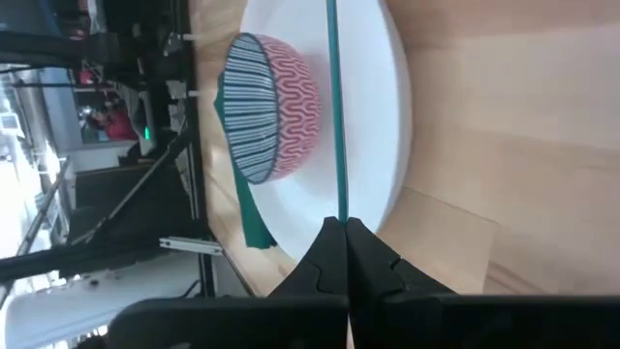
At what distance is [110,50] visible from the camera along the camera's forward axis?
554 millimetres

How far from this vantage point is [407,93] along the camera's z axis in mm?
168

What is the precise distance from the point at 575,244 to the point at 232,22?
0.435 metres

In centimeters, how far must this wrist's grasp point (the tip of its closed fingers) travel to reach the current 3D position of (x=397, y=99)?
8.9

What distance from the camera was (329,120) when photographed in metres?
0.263

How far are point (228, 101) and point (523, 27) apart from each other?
239mm

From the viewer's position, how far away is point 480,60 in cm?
15.2

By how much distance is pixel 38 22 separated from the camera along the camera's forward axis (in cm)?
93.6

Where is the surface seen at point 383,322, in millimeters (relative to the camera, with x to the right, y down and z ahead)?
(14, 28, 61)

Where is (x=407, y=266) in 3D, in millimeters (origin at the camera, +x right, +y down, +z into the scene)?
(22, 20, 70)

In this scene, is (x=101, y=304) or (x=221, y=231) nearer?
(x=221, y=231)

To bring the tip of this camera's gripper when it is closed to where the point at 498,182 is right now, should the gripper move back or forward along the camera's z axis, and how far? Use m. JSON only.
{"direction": "forward", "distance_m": 0.044}

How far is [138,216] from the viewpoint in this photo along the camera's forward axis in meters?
0.704

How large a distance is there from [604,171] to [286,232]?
0.835 ft

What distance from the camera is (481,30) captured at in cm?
14.9

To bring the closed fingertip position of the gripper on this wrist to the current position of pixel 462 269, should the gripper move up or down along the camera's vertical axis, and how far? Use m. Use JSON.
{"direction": "down", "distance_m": 0.035}

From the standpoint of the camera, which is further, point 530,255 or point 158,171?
point 158,171

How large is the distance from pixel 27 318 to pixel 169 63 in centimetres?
387.0

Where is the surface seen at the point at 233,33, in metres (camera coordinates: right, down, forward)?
(-0.103, -0.195, 0.426)

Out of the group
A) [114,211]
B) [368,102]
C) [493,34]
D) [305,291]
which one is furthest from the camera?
[114,211]

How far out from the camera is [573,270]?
0.132m

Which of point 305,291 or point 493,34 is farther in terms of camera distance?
point 493,34

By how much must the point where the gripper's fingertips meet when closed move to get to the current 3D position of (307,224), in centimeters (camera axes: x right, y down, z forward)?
(-1.2, 2.9, 20.0)

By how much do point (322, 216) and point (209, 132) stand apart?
1.325 ft

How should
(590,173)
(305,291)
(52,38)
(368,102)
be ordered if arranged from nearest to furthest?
(305,291) < (590,173) < (368,102) < (52,38)

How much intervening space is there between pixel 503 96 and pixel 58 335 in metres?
4.189

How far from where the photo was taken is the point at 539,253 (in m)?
0.143
